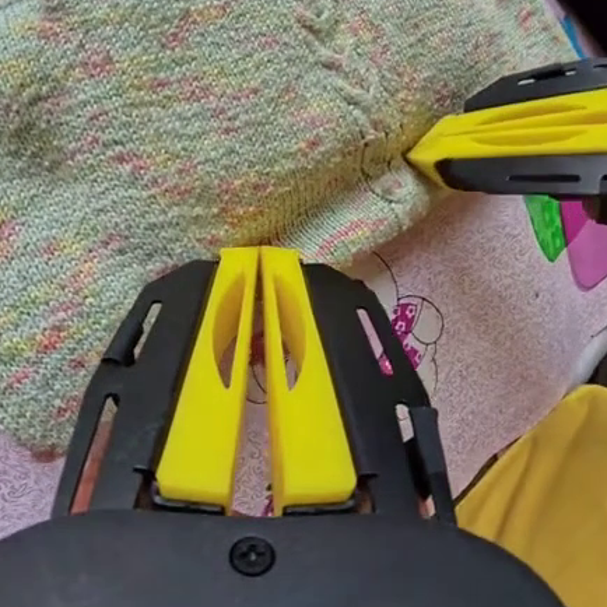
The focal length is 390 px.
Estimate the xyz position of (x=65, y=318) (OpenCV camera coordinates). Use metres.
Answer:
(-0.097, 0.008, 0.142)

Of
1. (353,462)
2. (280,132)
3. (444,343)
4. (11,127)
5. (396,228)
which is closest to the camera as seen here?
(353,462)

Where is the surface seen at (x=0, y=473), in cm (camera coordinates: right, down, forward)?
(-16.3, 10.2, 16.7)

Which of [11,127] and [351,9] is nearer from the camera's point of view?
[11,127]

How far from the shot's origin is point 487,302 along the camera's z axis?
0.997 ft

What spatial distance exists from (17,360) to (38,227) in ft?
0.185

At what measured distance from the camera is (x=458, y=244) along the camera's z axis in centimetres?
28.1

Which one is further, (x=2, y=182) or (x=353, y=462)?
(x=2, y=182)

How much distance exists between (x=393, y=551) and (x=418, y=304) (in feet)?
0.760

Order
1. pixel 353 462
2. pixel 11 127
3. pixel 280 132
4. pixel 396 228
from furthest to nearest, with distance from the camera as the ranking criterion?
pixel 396 228 > pixel 280 132 > pixel 11 127 > pixel 353 462

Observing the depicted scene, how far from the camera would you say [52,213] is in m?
0.133

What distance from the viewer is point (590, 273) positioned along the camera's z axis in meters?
0.386

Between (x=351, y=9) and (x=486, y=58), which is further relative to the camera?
(x=486, y=58)

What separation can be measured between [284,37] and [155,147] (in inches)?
3.63

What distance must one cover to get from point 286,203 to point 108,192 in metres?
0.083

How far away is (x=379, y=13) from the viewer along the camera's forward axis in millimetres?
191

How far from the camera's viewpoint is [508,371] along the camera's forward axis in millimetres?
329

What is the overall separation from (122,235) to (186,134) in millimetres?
52

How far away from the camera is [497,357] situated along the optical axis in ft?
1.045

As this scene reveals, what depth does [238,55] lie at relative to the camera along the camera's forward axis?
0.530ft

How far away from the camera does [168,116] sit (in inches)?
5.84

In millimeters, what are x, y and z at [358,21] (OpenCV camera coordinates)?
(37, -158, 188)

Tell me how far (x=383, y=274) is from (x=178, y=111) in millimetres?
162
